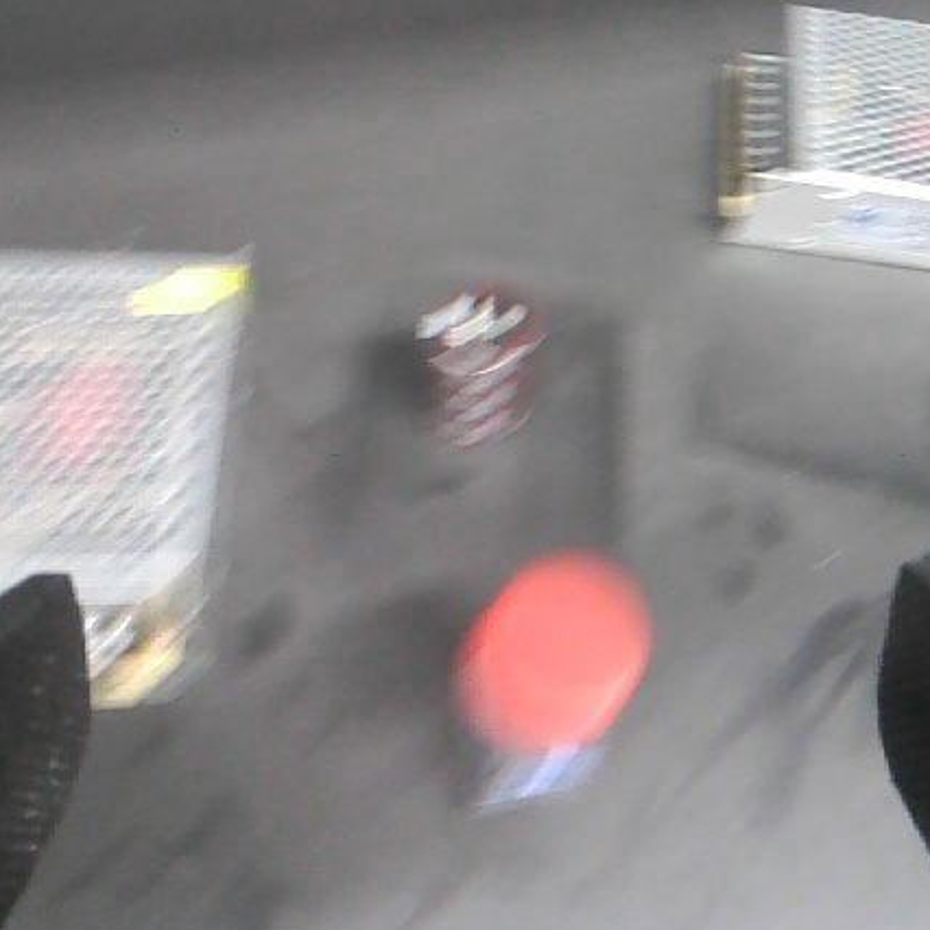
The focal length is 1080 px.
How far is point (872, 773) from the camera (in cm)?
31.9
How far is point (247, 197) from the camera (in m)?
0.43
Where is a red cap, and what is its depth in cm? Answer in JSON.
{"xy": [553, 660], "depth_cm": 25.4}
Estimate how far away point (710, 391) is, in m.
0.39
